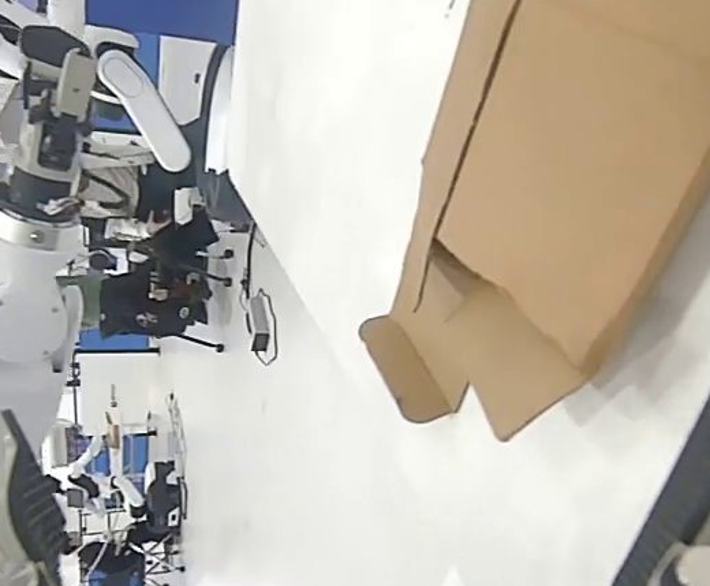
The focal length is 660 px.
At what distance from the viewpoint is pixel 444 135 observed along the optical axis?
22.7 centimetres

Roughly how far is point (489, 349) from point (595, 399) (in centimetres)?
3.6

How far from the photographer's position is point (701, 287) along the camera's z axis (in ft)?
0.558

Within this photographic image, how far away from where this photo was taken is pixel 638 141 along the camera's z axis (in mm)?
159

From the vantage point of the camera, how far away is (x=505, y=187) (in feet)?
0.654

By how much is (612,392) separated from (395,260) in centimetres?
15.1

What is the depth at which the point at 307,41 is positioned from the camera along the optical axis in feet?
1.544

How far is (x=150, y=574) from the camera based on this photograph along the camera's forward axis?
496.9 centimetres

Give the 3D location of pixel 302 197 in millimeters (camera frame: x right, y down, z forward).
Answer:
(-31, -65, 468)

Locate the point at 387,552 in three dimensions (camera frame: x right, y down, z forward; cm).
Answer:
(12.2, 79.0, 193.4)

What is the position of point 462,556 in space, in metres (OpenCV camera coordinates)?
(0.047, 0.108, 0.261)

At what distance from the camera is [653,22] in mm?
156

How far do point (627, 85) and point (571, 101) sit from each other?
0.68 inches

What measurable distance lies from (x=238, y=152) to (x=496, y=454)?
500 mm

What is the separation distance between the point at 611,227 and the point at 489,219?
45mm

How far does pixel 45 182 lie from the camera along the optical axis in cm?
51.9

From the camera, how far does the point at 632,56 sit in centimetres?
16.1

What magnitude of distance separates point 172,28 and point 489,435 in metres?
1.518
